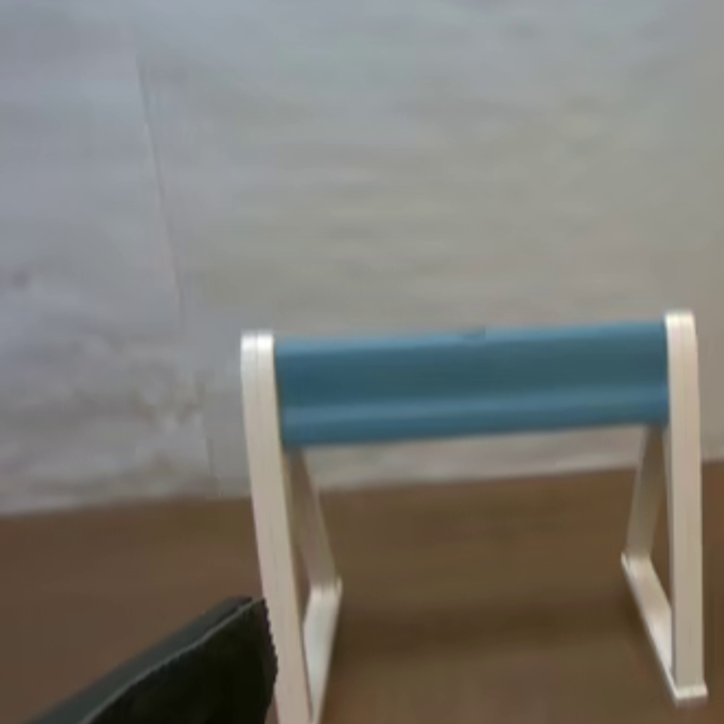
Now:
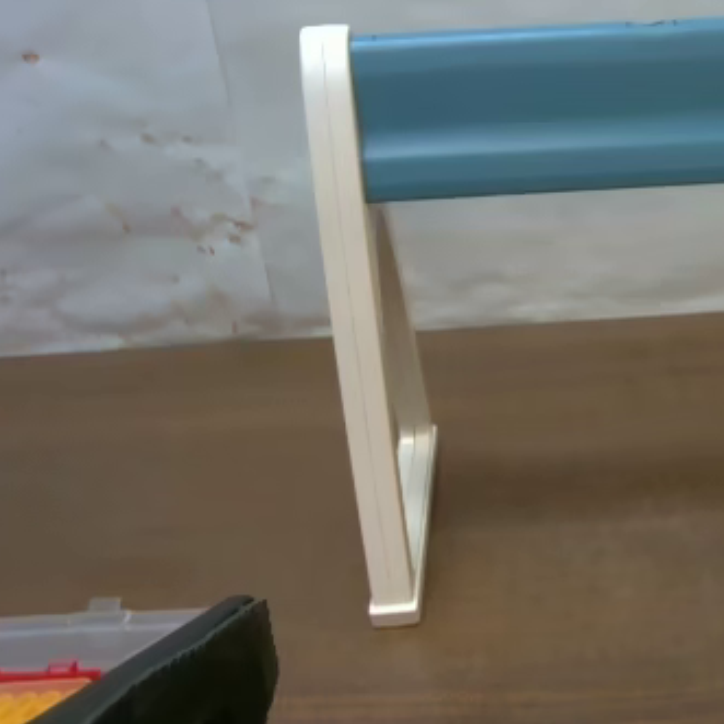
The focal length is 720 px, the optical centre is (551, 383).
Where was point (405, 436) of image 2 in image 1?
[314, 591]
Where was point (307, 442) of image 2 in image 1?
[235, 595]
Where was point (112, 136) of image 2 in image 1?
[84, 341]
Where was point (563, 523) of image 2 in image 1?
[434, 662]
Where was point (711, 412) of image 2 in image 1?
[563, 563]
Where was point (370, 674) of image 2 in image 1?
out of view
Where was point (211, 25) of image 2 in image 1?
[172, 260]
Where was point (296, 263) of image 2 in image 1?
[233, 437]
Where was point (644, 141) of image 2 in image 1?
[473, 406]
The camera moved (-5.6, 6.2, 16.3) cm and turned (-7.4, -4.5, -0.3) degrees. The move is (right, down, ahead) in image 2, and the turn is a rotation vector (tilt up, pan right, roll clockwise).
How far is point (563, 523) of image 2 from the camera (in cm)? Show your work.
Match in image 1: (434, 662)
Lens distortion: small
Without the rotation = (434, 662) rotated by (7.4, 4.5, 0.3) degrees = (494, 557)
Parallax in x = 494 - 563 = -69 px
Pixels from centre = 494 - 551 = -57 px
Depth = (focal length * move right - pixels from centre * move ahead) / parallax = (720 * (-5.6) - (-57) * 16.3) / (-69) = (-4032 - (-929.1)) / (-69) = -3102.9 / (-69) = 45.0 cm
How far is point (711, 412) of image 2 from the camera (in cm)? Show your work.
Match in image 1: (563, 563)
Lens distortion: small
Without the rotation = (563, 563) rotated by (7.4, 4.5, 0.3) degrees = (618, 467)
Parallax in x = 618 - 711 = -93 px
Pixels from centre = 618 - 551 = 67 px
Depth = (focal length * move right - pixels from centre * move ahead) / parallax = (720 * (-5.6) - 67 * 16.3) / (-93) = (-4032 - 1092.1) / (-93) = -5124.1 / (-93) = 55.1 cm
